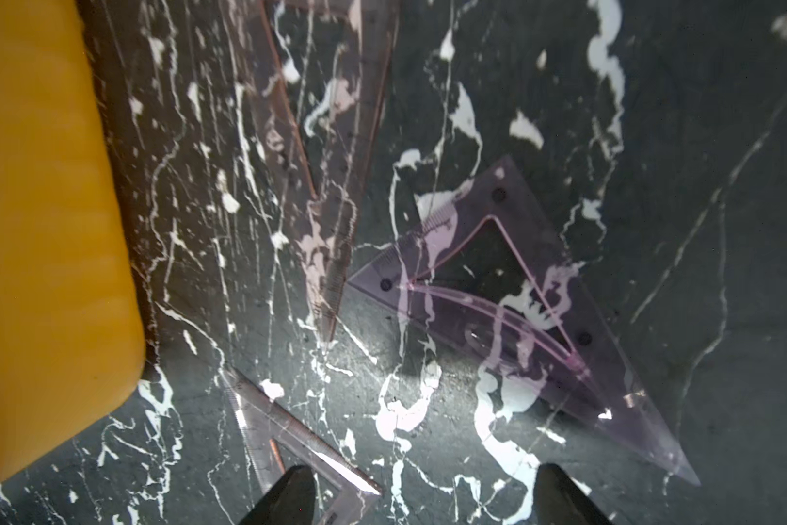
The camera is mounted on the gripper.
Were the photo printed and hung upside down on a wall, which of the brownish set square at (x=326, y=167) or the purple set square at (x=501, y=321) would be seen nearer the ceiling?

The purple set square.

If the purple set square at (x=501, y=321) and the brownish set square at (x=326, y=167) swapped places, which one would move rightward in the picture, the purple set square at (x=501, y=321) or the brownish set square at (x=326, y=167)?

The brownish set square.

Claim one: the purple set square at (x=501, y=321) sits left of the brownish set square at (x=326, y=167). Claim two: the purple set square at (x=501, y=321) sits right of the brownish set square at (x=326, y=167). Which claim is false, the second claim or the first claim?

The first claim.

